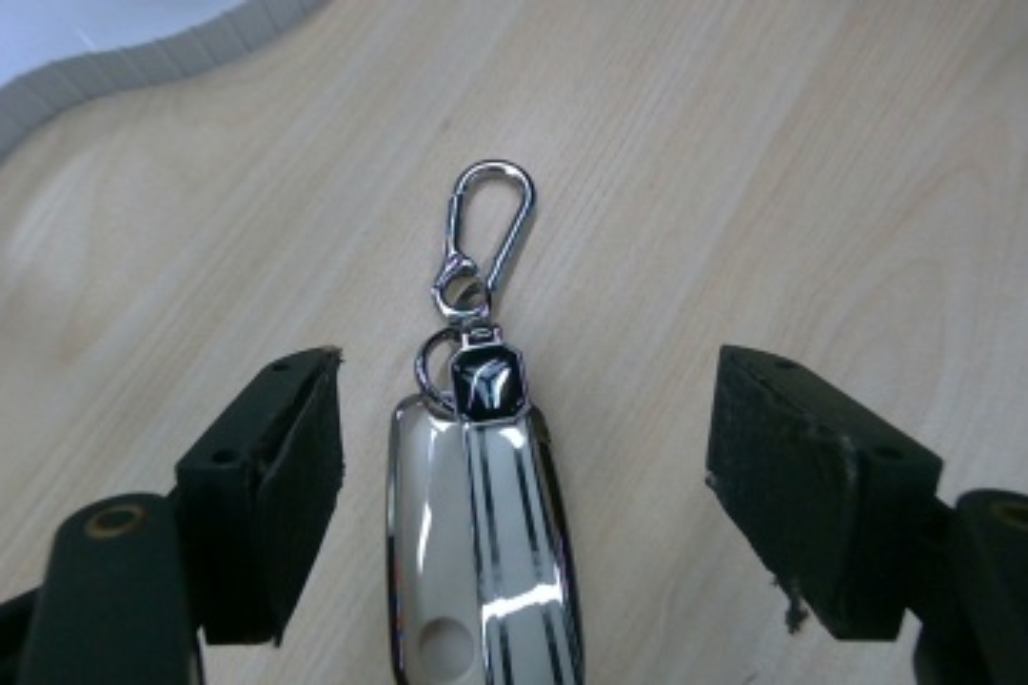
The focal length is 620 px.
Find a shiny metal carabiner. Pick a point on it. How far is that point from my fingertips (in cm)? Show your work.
Where the fingertips would meet: pixel (536, 378), depth ~ 11.2 cm
Shiny metal carabiner: pixel (464, 289), depth ~ 15.3 cm
Forward = object depth - fingertip depth = 15.3 - 11.2 = 4.1 cm
Right of the fingertips ~ -1.4 cm
Down from the fingertips ~ -1.9 cm
Straight-line distance = sqrt(forward**2 + right**2 + down**2) = sqrt(4.1**2 + (-1.4)**2 + (-1.9)**2) = 4.7 cm
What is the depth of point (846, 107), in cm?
16.4
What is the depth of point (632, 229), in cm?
15.9
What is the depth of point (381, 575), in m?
0.14
